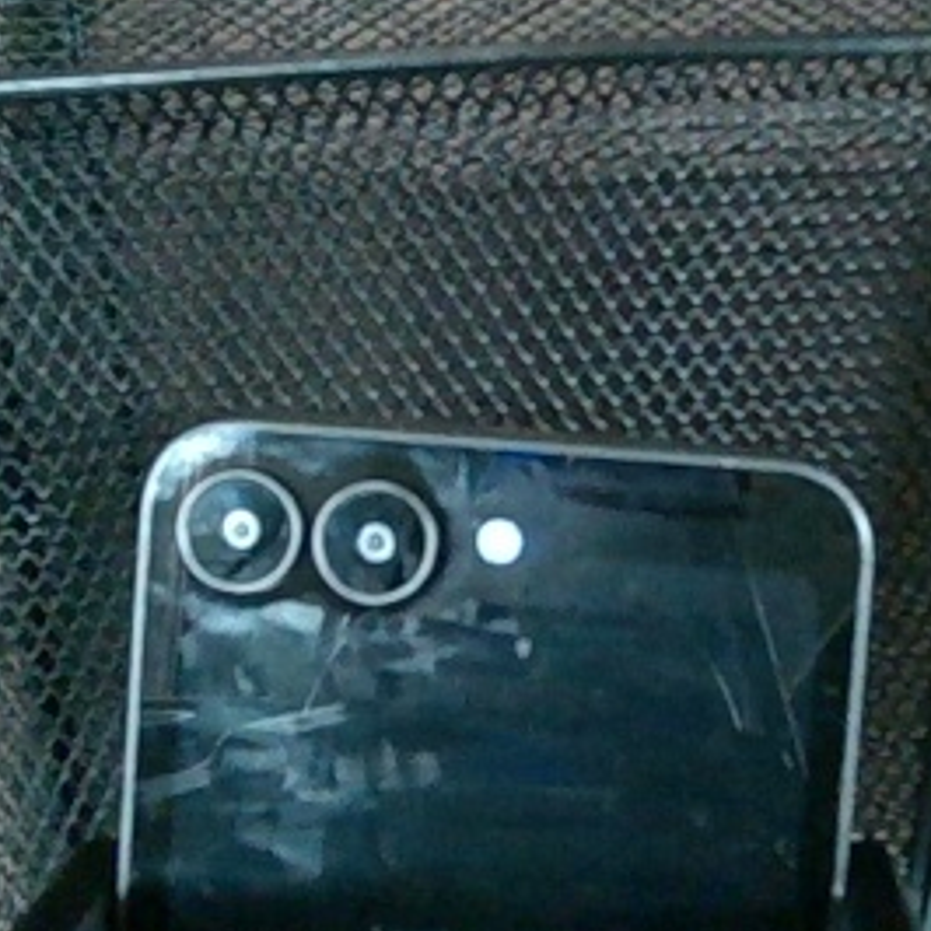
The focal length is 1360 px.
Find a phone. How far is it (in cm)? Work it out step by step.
Pixel: (491, 764)
Edges: (125, 820), (841, 864)
Apparent size = √((841 − 125)² + (864 − 820)²) = 717 px
Real size ≈ 7.2 cm
Depth = focal length × real size ÷ apparent size = 1360 × 7.2 ÷ 717 = 13.7 cm
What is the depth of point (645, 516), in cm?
13.6
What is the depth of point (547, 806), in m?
0.134
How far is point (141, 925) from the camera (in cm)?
13.2
